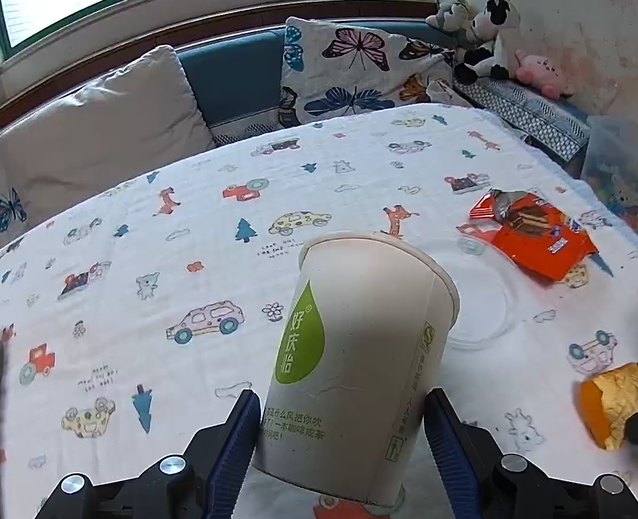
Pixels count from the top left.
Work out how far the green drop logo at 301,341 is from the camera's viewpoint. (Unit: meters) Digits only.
0.108
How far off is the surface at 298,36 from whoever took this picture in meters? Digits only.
0.930
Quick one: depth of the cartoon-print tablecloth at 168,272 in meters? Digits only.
0.265
